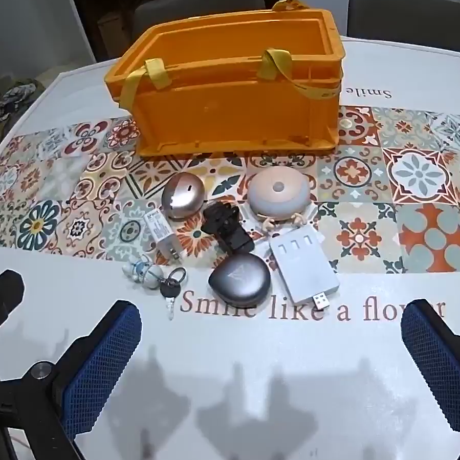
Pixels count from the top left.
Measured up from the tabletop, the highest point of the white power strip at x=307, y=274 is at 0.018 m.
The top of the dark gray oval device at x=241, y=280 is 0.027 m above the tabletop.
